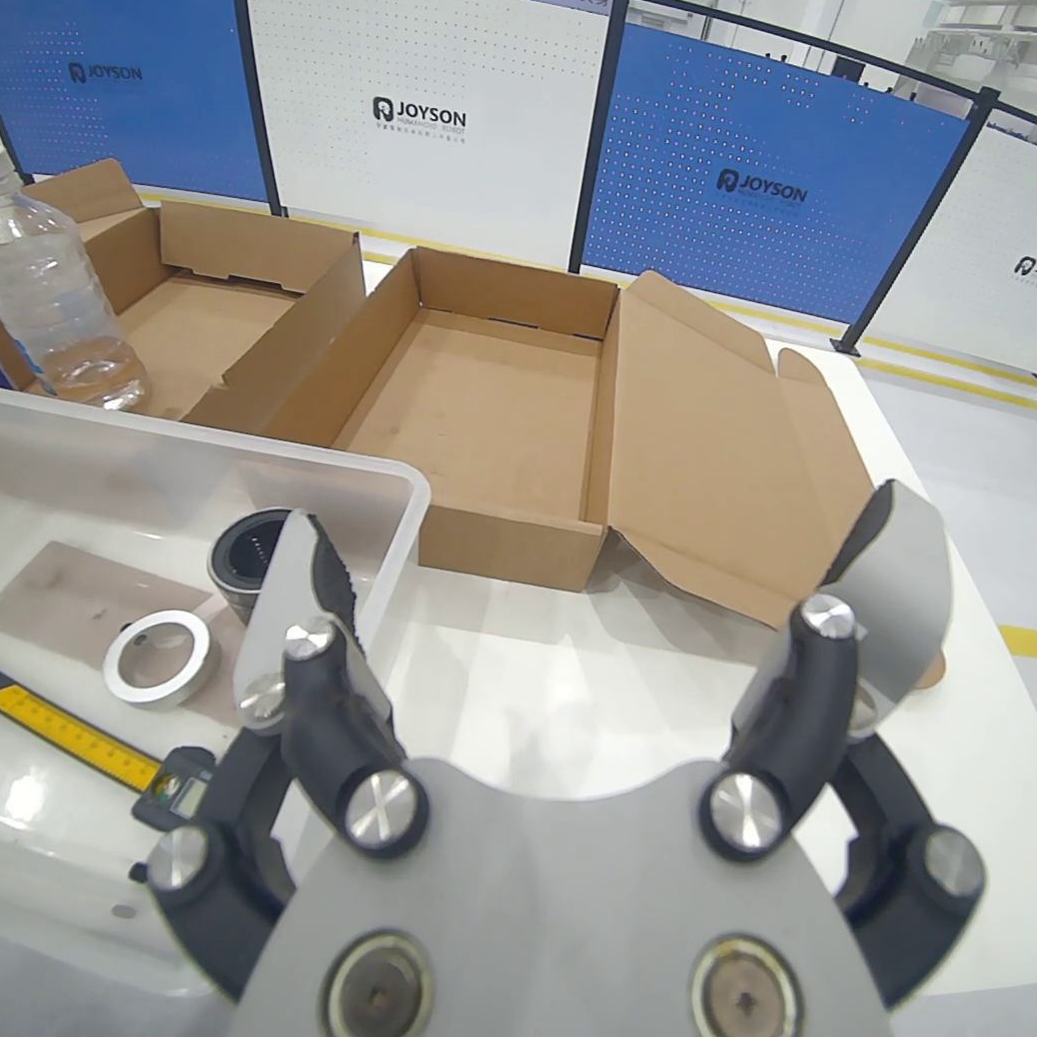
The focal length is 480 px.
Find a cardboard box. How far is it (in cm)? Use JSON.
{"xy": [559, 410], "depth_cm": 43.4}
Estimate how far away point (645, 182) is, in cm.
205.9
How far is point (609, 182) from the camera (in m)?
2.074
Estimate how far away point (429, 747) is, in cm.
24.3
